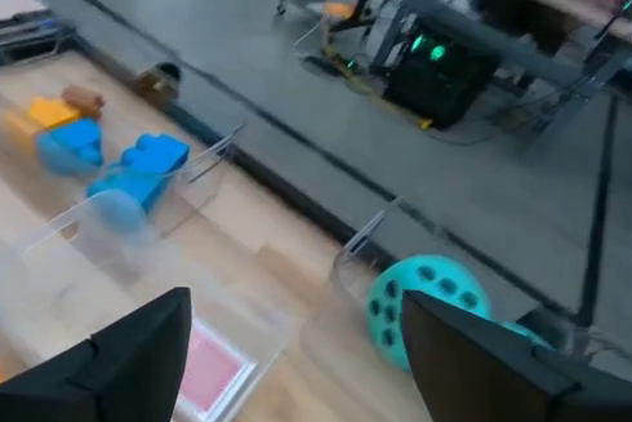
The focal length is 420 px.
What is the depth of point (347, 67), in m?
2.94
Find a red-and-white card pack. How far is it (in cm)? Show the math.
Position in the image: (219, 367)
Edge pixels: (178, 411), (226, 341)
Size in the image = √((226 - 178)² + (411 - 341)²) = 85 px
Real size ≈ 7.2 cm
Depth = focal length · real size / size in the image = 420 · 7.2 / 85 = 35.6 cm
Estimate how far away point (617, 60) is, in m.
2.29
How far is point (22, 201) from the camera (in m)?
0.42
